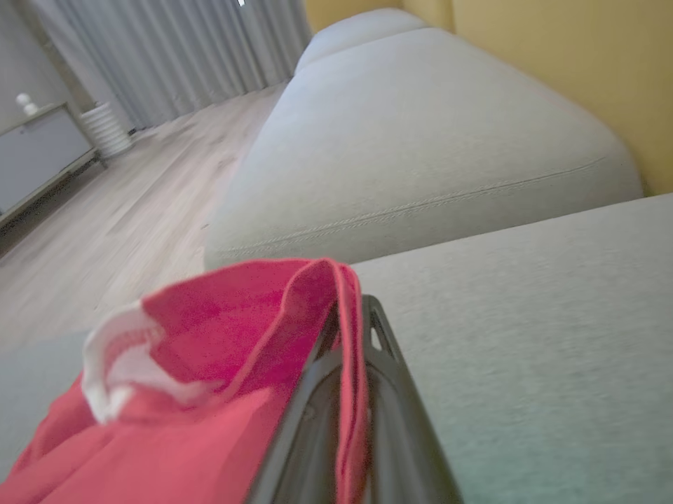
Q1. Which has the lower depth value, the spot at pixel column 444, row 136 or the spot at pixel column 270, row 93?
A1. The spot at pixel column 444, row 136

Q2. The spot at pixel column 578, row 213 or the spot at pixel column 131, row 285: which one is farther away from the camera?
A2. The spot at pixel column 131, row 285

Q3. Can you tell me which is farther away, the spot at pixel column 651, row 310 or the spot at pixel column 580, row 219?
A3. The spot at pixel column 580, row 219

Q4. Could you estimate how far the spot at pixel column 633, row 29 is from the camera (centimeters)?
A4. 37.2 cm

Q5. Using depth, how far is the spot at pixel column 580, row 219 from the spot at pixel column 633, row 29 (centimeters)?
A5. 29.4 cm

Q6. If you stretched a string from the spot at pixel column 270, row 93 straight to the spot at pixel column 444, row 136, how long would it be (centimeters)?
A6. 286.7 cm

